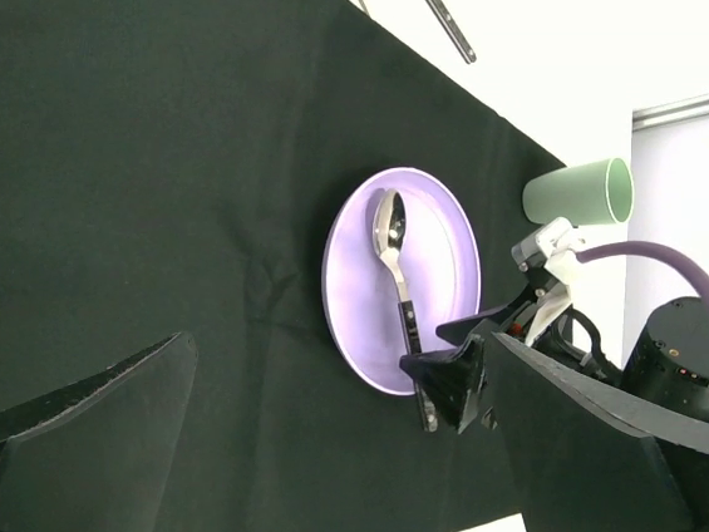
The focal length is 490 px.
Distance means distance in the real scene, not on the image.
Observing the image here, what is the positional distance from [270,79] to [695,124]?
31.42 inches

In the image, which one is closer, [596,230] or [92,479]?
[92,479]

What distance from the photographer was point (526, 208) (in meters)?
0.607

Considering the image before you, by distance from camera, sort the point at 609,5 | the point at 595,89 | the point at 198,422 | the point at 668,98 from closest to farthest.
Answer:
the point at 198,422 → the point at 609,5 → the point at 595,89 → the point at 668,98

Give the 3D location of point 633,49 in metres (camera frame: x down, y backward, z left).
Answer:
(-0.322, -0.750, -0.415)

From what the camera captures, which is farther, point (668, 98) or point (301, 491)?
point (668, 98)

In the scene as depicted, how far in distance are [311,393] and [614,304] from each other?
0.605 m

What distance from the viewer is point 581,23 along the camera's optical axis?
73.7 cm

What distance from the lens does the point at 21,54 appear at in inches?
10.34

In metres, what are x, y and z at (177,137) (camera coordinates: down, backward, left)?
(-0.083, -0.319, 0.115)

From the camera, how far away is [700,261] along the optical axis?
797 mm

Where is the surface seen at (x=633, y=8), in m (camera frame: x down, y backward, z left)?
(-0.347, -0.680, -0.375)

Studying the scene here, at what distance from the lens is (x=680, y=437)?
71 millimetres

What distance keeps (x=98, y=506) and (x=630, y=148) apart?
3.341 feet

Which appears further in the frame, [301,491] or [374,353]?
[374,353]

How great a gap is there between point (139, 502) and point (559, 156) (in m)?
0.689

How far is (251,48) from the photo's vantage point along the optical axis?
1.181 feet

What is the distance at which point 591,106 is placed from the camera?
759mm

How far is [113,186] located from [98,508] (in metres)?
0.241

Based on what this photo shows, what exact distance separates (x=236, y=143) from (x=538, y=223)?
41.4cm

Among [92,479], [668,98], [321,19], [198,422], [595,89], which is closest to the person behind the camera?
[92,479]

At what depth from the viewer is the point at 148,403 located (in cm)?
11.2

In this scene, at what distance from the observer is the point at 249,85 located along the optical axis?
1.170 feet
